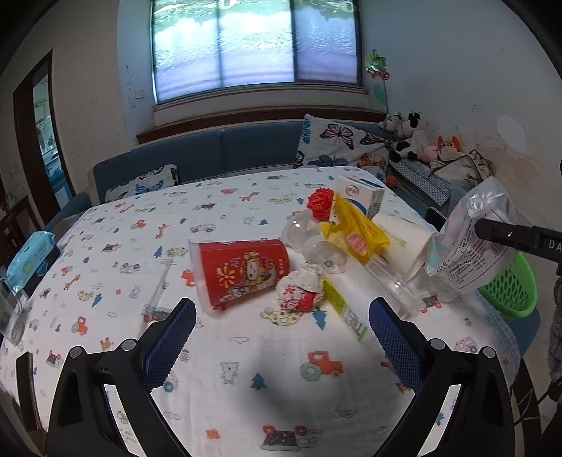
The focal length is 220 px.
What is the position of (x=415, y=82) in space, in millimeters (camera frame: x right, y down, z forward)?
(929, -1082, 974)

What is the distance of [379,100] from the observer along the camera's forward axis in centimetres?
132.8

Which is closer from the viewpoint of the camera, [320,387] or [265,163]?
[320,387]

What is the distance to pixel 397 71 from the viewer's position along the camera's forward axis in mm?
1088

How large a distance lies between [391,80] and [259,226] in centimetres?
172.7

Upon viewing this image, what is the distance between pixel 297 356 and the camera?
0.21 meters

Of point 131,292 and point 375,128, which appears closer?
point 131,292

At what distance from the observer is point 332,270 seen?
0.990 ft

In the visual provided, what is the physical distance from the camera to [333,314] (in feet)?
0.80

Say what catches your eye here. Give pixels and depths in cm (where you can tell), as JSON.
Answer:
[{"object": "window", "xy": [256, 45]}, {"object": "bench", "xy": [259, 383], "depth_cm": 18.3}, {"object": "counter", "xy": [217, 218], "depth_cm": 42.8}]

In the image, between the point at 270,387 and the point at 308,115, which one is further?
the point at 308,115

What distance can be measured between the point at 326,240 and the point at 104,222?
0.59 meters

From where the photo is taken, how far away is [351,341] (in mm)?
214

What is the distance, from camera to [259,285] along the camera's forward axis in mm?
248

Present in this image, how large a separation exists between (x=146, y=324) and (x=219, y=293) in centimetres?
12.5

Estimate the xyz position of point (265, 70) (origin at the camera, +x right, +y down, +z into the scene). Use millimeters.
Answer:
(-137, -1553, 1539)

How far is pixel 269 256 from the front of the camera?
0.25 m

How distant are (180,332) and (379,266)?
0.688 ft
